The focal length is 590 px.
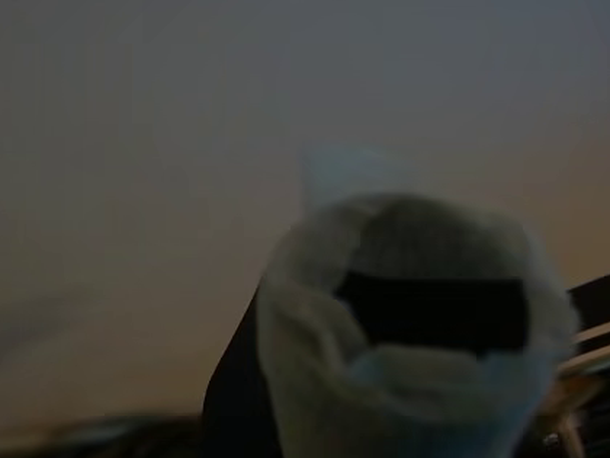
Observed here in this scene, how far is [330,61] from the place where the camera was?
0.29 meters

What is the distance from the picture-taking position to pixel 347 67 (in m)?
0.29

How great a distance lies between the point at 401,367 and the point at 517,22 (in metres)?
0.30

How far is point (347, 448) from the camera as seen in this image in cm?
5.6

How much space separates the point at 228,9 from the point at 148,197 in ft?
0.44

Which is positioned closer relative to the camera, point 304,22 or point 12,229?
point 304,22

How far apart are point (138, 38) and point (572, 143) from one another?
0.35m

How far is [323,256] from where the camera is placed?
6.3 centimetres

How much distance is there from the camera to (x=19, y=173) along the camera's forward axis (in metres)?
0.28

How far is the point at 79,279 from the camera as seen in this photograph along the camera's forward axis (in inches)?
15.39

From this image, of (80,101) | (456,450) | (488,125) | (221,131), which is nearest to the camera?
(456,450)

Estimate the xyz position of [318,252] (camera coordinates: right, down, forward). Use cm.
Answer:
(0.1, 0.2, 6.3)

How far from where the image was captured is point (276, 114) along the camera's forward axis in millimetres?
309

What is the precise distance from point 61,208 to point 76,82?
3.77 inches

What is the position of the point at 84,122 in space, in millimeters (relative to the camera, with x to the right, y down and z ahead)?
(-102, -49, 269)

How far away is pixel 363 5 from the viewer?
0.26 m

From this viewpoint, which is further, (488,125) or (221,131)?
(488,125)

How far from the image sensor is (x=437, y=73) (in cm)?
32.2

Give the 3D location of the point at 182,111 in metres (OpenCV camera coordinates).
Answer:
(-0.059, -0.057, 0.283)

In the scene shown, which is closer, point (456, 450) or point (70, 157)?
point (456, 450)

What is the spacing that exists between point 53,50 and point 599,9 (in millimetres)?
279

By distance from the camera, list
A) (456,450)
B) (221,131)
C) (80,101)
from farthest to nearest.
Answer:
(221,131)
(80,101)
(456,450)

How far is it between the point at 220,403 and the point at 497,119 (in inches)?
13.77
